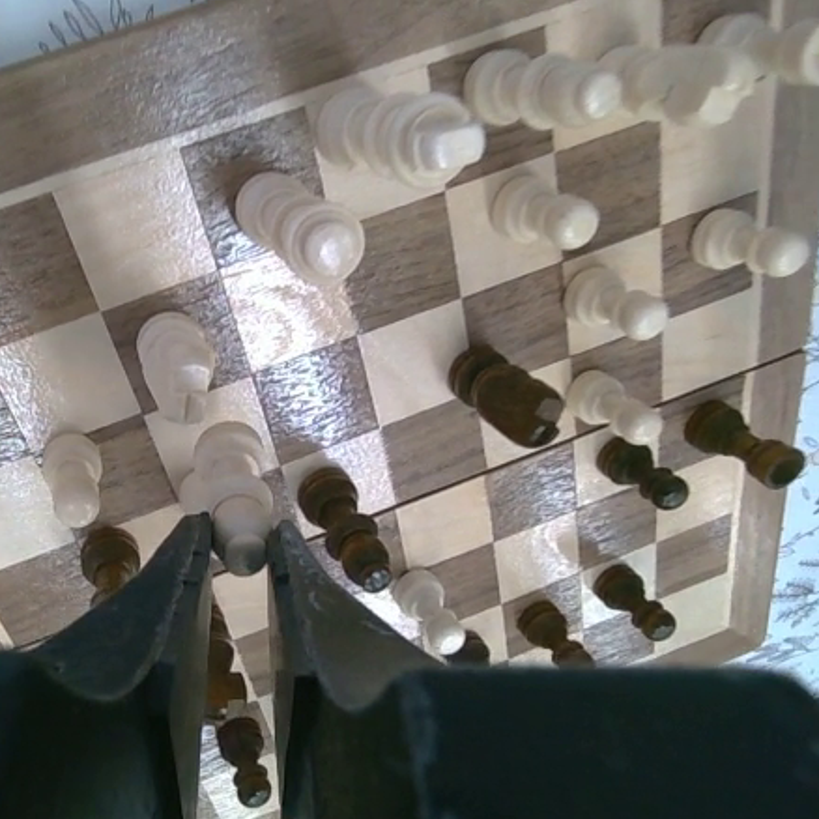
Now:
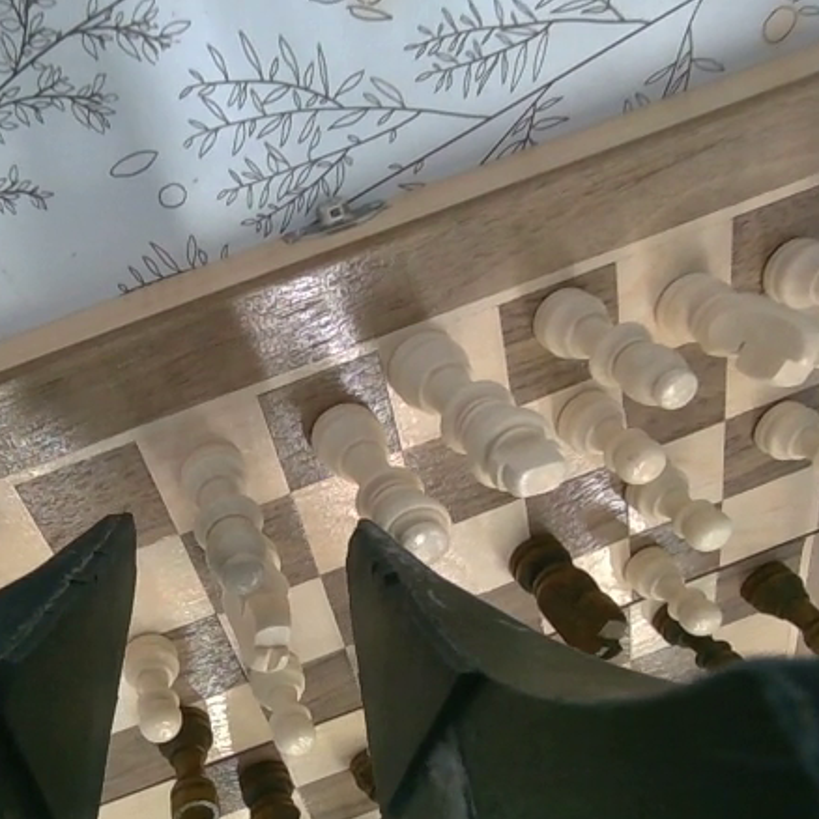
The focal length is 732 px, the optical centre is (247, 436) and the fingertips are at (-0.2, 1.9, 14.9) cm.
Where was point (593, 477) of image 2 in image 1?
[530, 280]
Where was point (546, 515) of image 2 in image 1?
[484, 322]
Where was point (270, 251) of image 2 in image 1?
[195, 5]
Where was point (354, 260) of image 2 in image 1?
out of view
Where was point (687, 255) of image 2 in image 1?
[617, 25]
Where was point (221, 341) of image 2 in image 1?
[141, 79]
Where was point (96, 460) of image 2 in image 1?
[10, 212]
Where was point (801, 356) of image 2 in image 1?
[725, 80]
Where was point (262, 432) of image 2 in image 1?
[185, 194]
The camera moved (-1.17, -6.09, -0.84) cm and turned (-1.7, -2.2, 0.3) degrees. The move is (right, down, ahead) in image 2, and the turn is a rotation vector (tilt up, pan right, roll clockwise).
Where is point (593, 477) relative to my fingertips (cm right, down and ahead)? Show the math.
In image 1: (530, 280)
Lens distortion: small
Corrected for the turn = (530, 280) rotated by (1.7, 2.2, -0.3) degrees = (564, 253)
Shift in y = 253 - 477 = -224 px
Pixels from centre = 253 - 436 = -183 px
Depth = (focal length × move down - pixels from centre × move ahead) / shift = (732 × (-6.09) - (-183) × (-0.84)) / (-224) = (-4457.88 - 153.72) / (-224) = -4611.6 / (-224) = 20.6 cm
Right of the camera = (x - centre x) × depth / focal length = (593 - 247) × 20.6 / 732 = 9.7 cm
Down from the camera = (y - centre y) × depth / focal length = (477 - 436) × 20.6 / 732 = 1.2 cm
Offset = (right, down, depth) - fingertips = (9.7, 1.2, 20.6) - (-0.2, 1.9, 14.9) = (9.9, -0.7, 5.7) cm
If I closed now, would that point be between the fingertips? no
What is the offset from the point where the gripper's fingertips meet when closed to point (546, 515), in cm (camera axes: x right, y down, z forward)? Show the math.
In image 1: (484, 322)
Lens distortion: small
Corrected for the turn = (484, 322) rotated by (1.7, 2.2, -0.3) degrees = (516, 297)
Shift in y = 297 - 515 = -218 px
Pixels from centre = 297 - 436 = -139 px
Depth = (focal length × move down - pixels from centre × move ahead) / shift = (732 × (-6.09) - (-139) × (-0.84)) / (-218) = (-4457.88 - 116.76) / (-218) = -4574.64 / (-218) = 21.0 cm
Right of the camera = (x - centre x) × depth / focal length = (546 - 247) × 21.0 / 732 = 8.6 cm
Down from the camera = (y - centre y) × depth / focal length = (515 - 436) × 21.0 / 732 = 2.3 cm
Offset = (right, down, depth) - fingertips = (8.6, 2.3, 21.0) - (-0.2, 1.9, 14.9) = (8.8, 0.4, 6.1) cm
If I closed now, would that point be between the fingertips? no
